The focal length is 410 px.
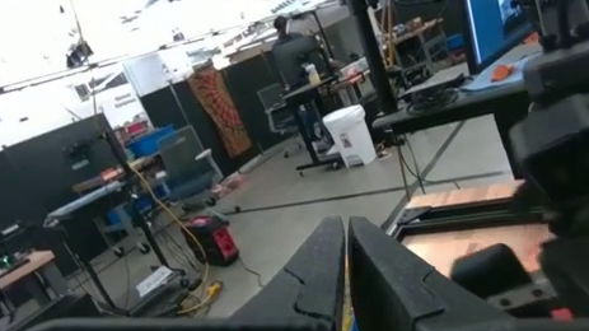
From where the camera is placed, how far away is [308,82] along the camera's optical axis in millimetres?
4690

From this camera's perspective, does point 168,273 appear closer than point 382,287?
No

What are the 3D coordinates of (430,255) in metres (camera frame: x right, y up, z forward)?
(0.243, -0.160, 0.729)

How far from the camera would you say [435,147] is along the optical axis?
378.4 cm

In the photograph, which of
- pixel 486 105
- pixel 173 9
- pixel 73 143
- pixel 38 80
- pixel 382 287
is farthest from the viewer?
pixel 173 9

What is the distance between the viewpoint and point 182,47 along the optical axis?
16.892ft

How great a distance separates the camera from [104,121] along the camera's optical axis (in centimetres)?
302.1

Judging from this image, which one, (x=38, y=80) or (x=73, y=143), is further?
(x=38, y=80)

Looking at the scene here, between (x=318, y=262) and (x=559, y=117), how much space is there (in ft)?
0.682

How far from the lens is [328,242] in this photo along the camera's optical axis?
0.285 feet

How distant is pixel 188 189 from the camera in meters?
4.249

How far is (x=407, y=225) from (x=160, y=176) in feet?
11.786

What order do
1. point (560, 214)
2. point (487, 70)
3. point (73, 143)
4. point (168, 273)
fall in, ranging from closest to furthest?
1. point (560, 214)
2. point (487, 70)
3. point (73, 143)
4. point (168, 273)

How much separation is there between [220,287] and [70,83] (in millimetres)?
2854

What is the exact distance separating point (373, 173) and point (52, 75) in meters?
3.393

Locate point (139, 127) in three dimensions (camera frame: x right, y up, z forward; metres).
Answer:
(-1.815, 0.441, 4.875)

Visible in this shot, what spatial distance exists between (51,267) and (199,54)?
11.135ft

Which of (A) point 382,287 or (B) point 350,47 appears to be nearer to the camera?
(A) point 382,287

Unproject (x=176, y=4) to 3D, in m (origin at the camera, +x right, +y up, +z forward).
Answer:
(-1.443, 1.966, 5.044)

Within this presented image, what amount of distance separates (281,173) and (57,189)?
277.5cm

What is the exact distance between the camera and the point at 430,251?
2.431ft

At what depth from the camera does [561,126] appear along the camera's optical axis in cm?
21.7

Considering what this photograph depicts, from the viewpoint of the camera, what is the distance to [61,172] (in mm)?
2870
